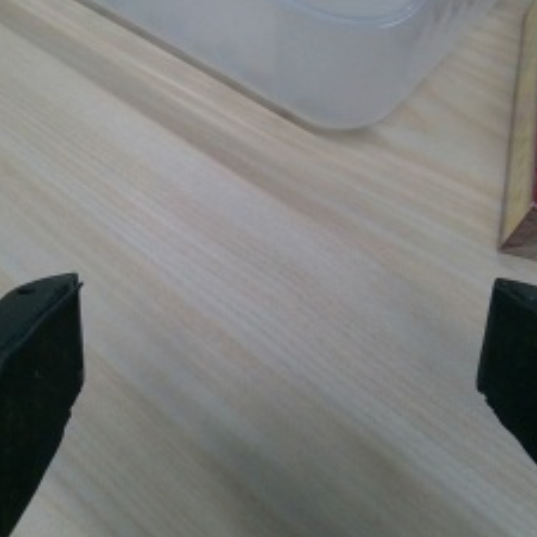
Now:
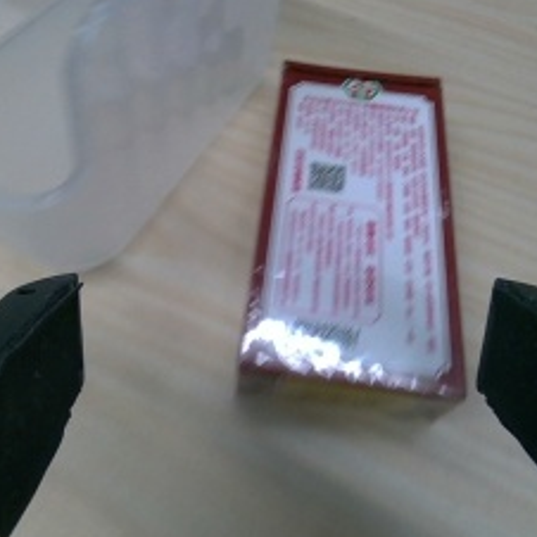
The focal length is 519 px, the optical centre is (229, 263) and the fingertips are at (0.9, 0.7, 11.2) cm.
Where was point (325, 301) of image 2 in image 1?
out of view
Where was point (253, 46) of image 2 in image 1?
out of view
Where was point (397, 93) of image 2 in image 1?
out of view
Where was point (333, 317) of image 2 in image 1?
out of view
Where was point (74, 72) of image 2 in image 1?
out of view
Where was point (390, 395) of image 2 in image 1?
out of view
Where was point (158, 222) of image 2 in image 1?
[410, 102]
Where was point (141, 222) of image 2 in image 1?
[402, 96]
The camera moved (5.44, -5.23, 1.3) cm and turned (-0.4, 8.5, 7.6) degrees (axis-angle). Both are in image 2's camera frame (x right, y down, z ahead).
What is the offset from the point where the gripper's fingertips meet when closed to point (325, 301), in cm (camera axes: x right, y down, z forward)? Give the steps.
Same point in image 1: out of view, so can't triangulate
Depth by eye ≈ 14.5 cm
Right of the camera = (x − centre x) × depth / focal length = (325 − 229) × 14.5 / 519 = 2.7 cm
Down from the camera = (y − centre y) × depth / focal length = (301 − 263) × 14.5 / 519 = 1.1 cm
From the fingertips = (right, down, depth) − fingertips = (2.7, 1.1, 14.5) − (0.9, 0.7, 11.2) = (1.8, 0.4, 3.3) cm
Between the fingers? no
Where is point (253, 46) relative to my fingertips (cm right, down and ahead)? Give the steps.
Same point in image 1: out of view, so can't triangulate
Depth by eye ≈ 20.3 cm
Right of the camera = (x − centre x) × depth / focal length = (253 − 229) × 20.3 / 519 = 0.9 cm
Down from the camera = (y − centre y) × depth / focal length = (46 − 263) × 20.3 / 519 = -8.5 cm
From the fingertips = (right, down, depth) − fingertips = (0.9, -8.5, 20.3) − (0.9, 0.7, 11.2) = (0.0, -9.2, 9.1) cm
Between the fingers? no
